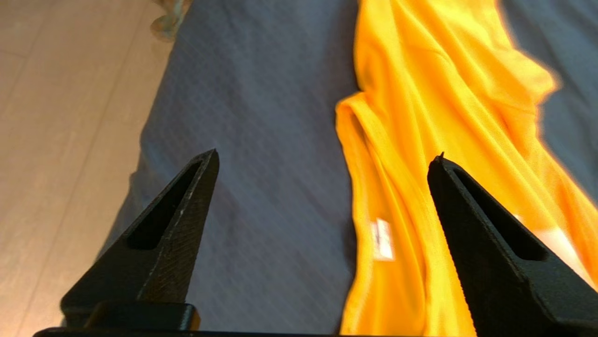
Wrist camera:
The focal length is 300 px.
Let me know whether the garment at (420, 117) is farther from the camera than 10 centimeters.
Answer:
yes
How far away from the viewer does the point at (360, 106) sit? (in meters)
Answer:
The camera sees the point at (360, 106) at a depth of 0.21 meters.
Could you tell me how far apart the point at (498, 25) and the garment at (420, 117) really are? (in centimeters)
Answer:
The real-world distance between the point at (498, 25) and the garment at (420, 117) is approximately 13 centimeters.
